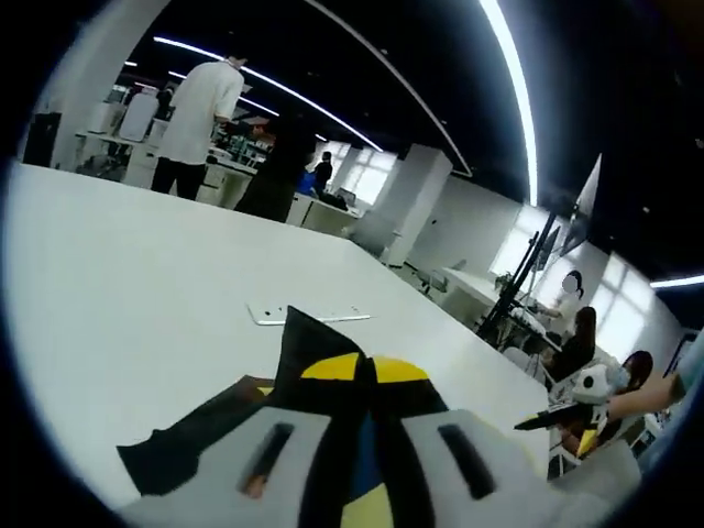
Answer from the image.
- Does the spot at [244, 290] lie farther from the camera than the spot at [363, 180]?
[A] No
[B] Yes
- [A]
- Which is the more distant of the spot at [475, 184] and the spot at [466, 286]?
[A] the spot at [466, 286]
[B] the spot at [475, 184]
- [B]
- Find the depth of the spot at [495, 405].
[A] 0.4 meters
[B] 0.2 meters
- [A]
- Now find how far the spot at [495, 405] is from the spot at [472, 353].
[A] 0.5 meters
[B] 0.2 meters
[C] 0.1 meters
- [B]
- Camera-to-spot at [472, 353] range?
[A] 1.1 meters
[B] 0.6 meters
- [B]
